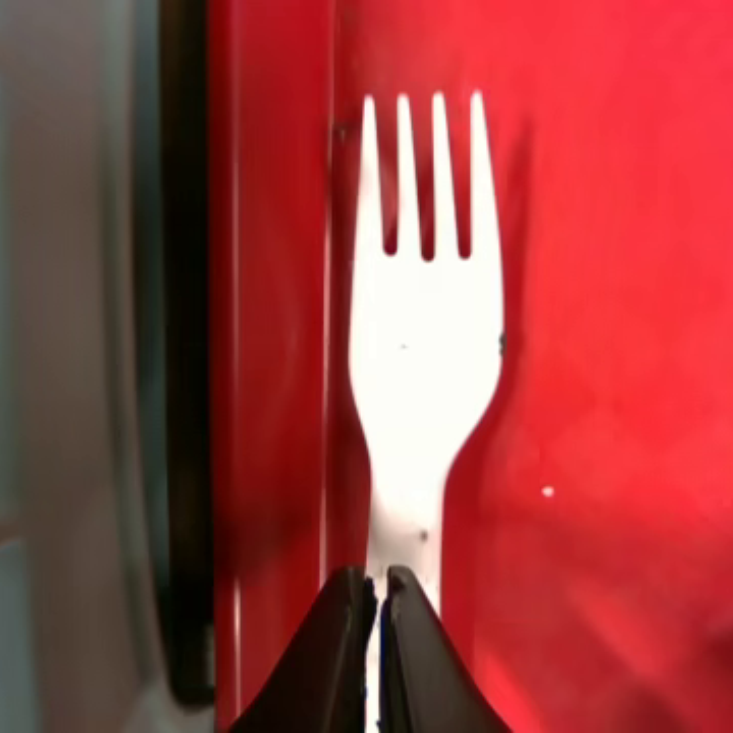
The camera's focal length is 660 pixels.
horizontal and vertical end effector correction for the white plastic utensil (inches; count right and down as positive): (+0.4, -1.4)
the white plastic utensil approach depth from the jaw tips (inches): 1.2
